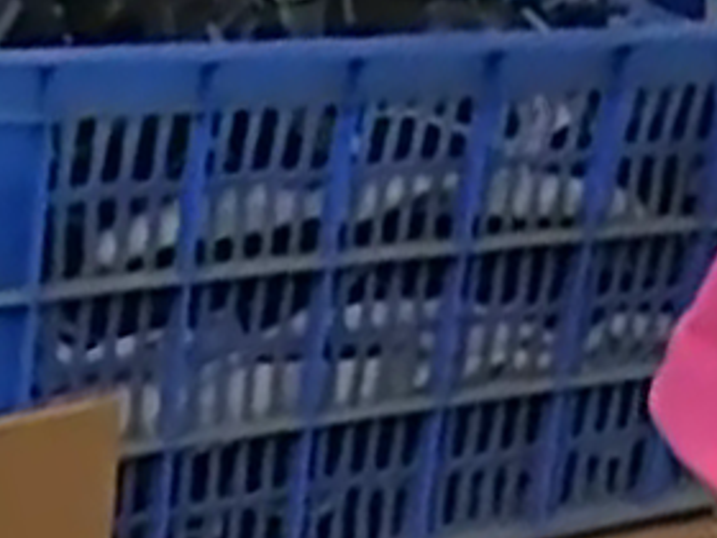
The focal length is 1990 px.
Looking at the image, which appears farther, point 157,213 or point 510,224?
point 510,224

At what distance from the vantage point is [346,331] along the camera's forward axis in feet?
3.271

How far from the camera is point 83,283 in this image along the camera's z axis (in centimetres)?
89.9

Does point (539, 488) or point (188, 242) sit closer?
point (188, 242)

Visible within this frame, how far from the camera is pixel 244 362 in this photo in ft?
3.177

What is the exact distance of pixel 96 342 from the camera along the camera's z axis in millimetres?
921

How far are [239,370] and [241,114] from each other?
0.137 meters

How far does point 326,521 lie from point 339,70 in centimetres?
24.8

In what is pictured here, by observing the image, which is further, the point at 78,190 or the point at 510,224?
the point at 510,224

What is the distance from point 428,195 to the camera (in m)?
0.986

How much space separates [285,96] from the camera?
2.994 ft

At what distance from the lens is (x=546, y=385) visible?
107.0 centimetres

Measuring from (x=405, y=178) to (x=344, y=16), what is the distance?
186 millimetres

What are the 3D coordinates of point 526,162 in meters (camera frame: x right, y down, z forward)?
(0.084, -0.054, 1.008)

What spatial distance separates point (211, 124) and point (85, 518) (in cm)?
19.0

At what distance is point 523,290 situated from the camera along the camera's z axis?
1040mm

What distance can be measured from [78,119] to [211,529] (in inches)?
9.44

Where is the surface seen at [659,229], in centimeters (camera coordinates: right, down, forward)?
(16.0, -2.1, 107.0)

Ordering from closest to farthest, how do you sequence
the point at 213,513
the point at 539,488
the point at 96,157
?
the point at 96,157 < the point at 213,513 < the point at 539,488

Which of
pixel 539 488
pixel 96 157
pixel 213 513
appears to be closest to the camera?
pixel 96 157

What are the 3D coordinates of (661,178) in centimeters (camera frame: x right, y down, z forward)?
(16.0, -4.8, 105.8)

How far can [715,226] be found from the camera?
1074 mm

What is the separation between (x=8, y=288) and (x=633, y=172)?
1.141 ft
